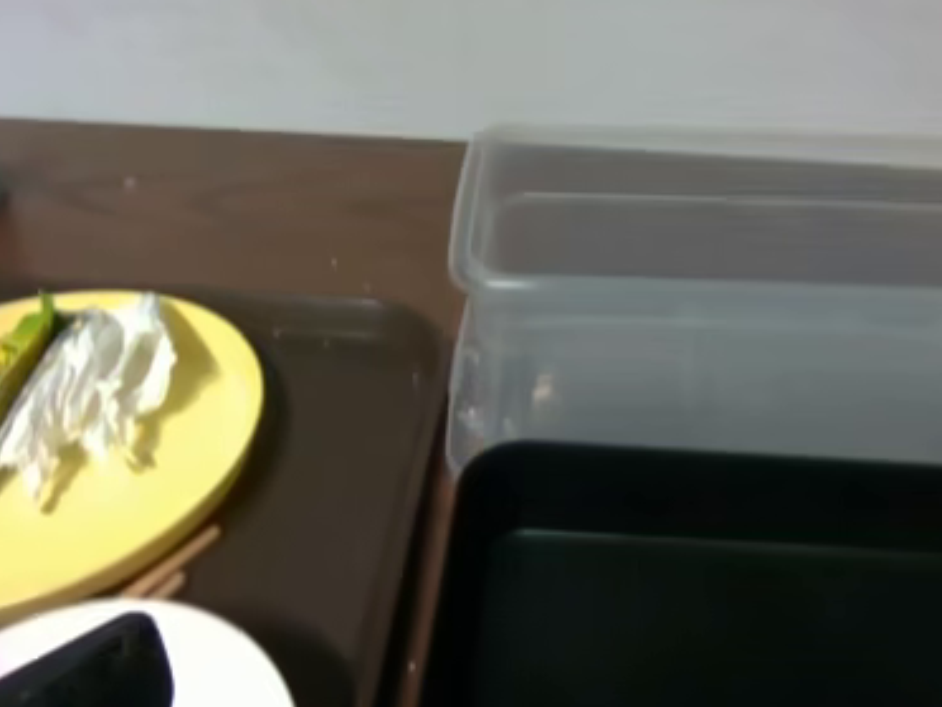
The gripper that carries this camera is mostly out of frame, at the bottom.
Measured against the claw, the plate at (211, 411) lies left.
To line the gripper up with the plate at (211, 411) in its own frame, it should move 15.3 centimetres left and 9.0 centimetres down.
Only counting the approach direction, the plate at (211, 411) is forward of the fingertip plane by 24.9 centimetres.
